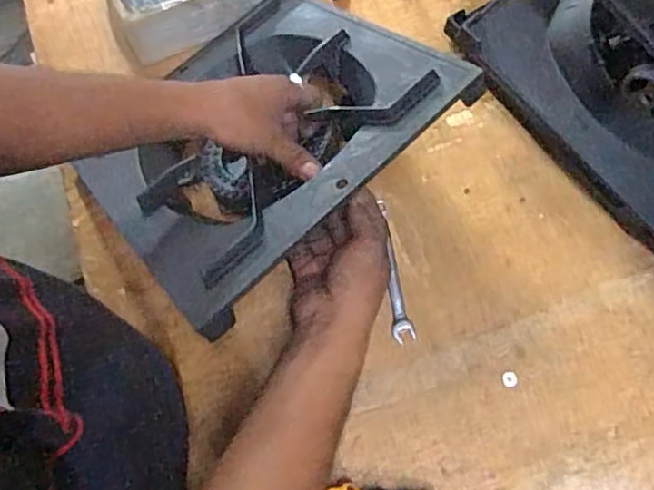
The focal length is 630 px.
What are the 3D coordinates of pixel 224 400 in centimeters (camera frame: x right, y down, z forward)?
(-9.0, 13.3, 57.0)

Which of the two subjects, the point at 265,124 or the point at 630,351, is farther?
the point at 630,351

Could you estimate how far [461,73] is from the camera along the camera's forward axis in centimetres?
49.1

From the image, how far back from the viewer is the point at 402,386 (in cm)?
56.8

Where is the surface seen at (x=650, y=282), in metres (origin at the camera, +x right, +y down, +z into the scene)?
(0.301, 0.032, 0.592)

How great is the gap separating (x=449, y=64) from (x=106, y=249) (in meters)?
0.371

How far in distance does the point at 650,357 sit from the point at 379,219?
270 millimetres

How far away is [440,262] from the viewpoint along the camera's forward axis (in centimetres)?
60.6

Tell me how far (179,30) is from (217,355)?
0.349 m

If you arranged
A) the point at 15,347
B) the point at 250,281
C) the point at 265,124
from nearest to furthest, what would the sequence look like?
the point at 15,347, the point at 250,281, the point at 265,124

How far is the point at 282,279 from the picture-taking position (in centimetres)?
59.8

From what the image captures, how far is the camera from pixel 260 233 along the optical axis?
18.46 inches

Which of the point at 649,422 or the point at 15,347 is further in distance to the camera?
the point at 649,422

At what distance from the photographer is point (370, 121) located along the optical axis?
0.500 meters

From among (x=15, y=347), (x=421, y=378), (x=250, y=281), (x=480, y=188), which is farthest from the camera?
(x=480, y=188)

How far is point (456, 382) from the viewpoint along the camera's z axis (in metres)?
0.570

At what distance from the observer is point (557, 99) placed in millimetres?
567

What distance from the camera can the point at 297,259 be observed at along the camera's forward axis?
0.566 m

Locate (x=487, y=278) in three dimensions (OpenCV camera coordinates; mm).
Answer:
(151, 28, 597)

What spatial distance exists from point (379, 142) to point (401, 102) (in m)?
0.039

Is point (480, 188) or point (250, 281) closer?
point (250, 281)

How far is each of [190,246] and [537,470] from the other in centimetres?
34.1

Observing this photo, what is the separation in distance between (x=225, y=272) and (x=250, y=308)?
0.135 metres
